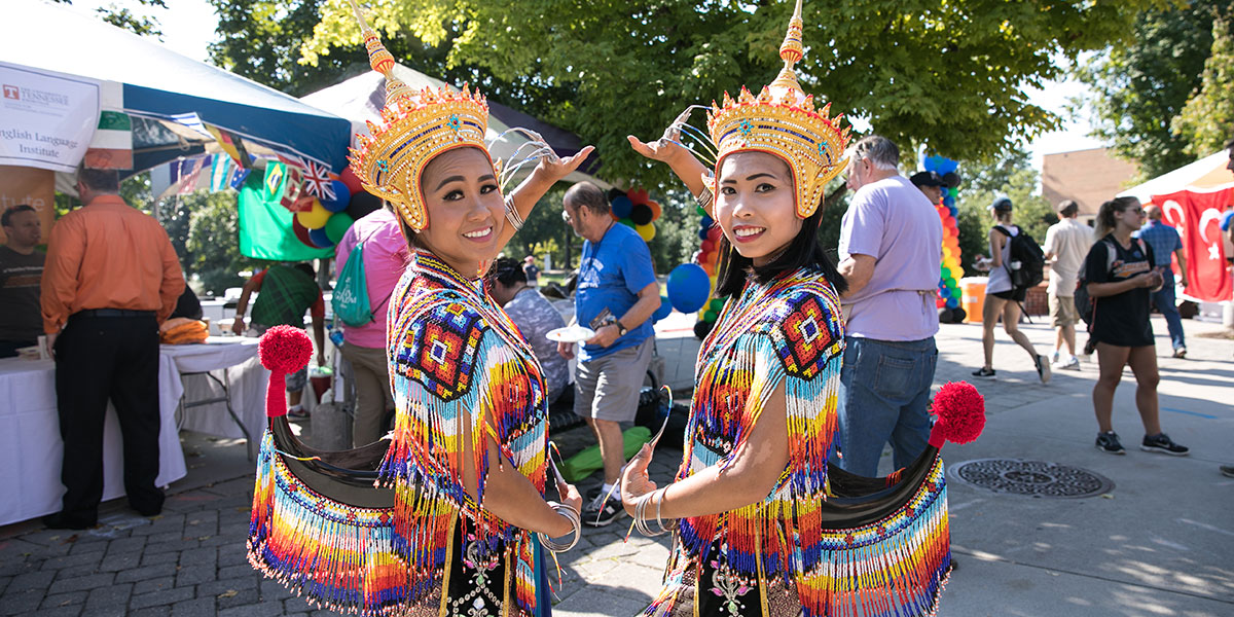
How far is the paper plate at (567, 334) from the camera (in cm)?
431.4
